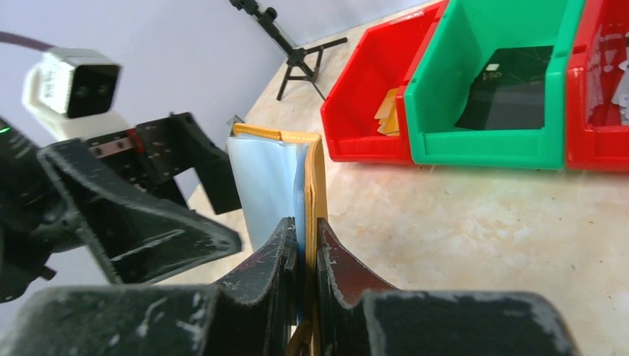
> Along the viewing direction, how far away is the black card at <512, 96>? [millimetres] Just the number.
307
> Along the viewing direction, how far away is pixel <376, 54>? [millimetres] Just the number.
427
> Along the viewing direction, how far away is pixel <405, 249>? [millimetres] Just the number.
300
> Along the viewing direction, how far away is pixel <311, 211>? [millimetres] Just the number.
127
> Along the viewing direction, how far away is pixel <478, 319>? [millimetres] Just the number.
32
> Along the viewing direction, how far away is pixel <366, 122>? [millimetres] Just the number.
424
